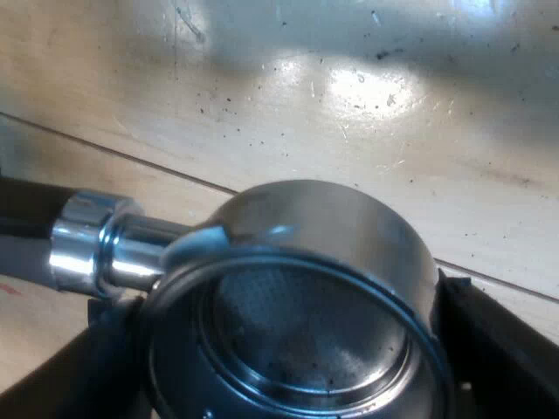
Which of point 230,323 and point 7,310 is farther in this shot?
point 7,310

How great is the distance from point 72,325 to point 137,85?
19.8cm

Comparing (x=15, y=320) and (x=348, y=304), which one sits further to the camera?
(x=15, y=320)

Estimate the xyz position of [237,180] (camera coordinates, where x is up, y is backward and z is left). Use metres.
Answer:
(0.019, -0.266, 0.025)

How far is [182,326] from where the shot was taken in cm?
11.5

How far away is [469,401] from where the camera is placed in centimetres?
9.9

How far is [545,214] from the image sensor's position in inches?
8.33

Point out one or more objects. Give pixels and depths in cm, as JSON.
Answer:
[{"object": "metal holder", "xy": [297, 288], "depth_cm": 11.7}]

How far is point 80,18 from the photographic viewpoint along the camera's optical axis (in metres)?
0.263

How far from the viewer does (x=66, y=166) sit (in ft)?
1.023

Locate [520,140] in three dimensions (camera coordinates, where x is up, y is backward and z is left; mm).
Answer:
(30, -204, -88)

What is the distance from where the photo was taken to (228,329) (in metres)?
0.124

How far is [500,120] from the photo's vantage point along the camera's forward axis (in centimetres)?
20.4

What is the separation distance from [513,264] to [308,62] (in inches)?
4.76

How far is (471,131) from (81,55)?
193 mm

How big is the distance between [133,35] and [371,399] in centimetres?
20.7

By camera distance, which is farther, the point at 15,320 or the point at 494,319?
the point at 15,320

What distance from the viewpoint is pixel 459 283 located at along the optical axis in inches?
4.09
